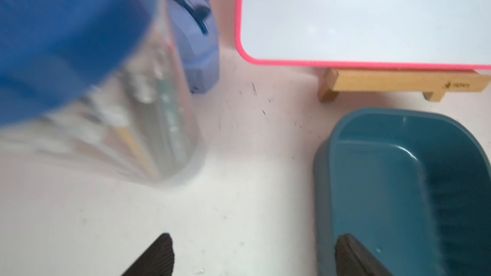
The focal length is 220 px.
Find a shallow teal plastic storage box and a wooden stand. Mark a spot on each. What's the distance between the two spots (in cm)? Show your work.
Shallow teal plastic storage box: at (404, 179), depth ~ 25.7 cm
Wooden stand: at (434, 83), depth ~ 23.7 cm
Gap in the image plane ~ 10.5 cm
Depth gap = 25.7 - 23.7 = 2.0 cm
Distance = sqrt(gap in the image plane**2 + depth gap**2) = sqrt(10.5**2 + 2.0**2) = 10.7 cm
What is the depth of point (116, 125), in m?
0.065
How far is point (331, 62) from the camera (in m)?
0.225
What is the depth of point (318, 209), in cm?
22.5
